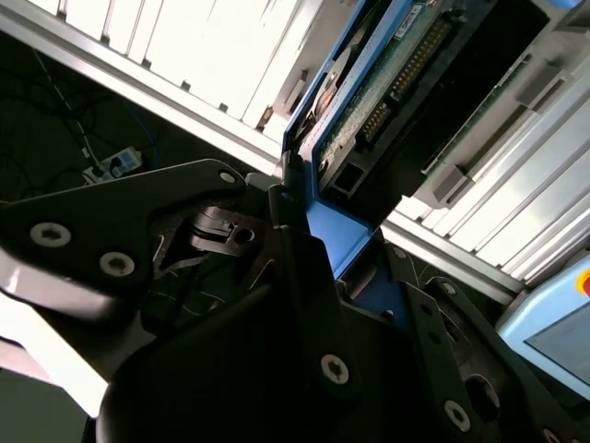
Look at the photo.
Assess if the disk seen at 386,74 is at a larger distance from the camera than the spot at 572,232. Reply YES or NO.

NO.

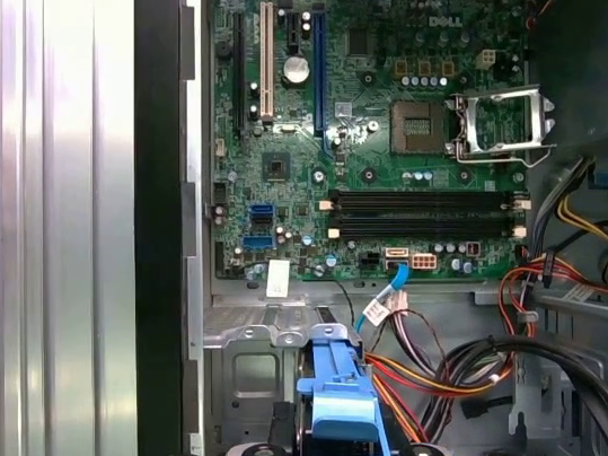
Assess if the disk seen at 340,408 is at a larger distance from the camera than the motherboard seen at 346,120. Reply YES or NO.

NO.

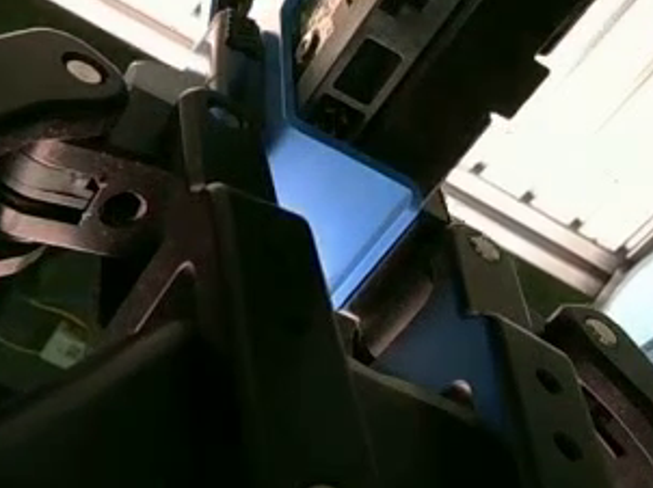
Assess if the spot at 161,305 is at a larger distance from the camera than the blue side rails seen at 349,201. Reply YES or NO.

NO.

